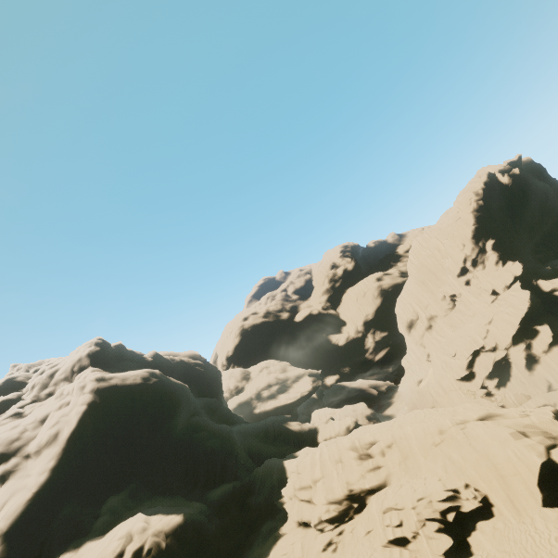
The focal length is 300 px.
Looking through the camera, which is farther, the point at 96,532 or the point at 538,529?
the point at 96,532

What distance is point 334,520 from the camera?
20.1m

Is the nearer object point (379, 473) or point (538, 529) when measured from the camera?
point (538, 529)

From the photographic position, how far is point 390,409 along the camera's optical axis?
7406 cm

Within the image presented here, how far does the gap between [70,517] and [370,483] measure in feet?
80.6

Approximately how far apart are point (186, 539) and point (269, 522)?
7.14 m

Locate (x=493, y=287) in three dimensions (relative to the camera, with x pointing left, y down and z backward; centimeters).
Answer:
(-4066, 178, -5530)

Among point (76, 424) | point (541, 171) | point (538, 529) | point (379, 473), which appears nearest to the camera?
point (538, 529)

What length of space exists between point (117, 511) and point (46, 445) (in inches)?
434

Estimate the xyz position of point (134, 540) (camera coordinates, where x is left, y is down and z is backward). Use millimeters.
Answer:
(9955, 18168, -20414)

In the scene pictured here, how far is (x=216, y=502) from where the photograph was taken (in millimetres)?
27766

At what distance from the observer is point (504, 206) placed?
57300 millimetres

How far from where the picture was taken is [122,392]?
36613mm

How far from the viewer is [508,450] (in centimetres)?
1651

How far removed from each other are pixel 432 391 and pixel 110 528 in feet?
184

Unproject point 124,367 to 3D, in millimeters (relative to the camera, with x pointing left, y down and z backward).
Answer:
(24172, 13998, -46811)

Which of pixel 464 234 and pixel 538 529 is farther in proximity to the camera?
pixel 464 234

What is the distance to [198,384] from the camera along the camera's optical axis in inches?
2336

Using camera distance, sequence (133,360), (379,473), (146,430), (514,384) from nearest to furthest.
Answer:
(379,473) → (146,430) → (514,384) → (133,360)

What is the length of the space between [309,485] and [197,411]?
2579cm

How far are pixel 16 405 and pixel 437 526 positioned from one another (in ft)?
167

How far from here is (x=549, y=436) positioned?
686 inches

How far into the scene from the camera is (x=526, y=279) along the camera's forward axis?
51.6 metres
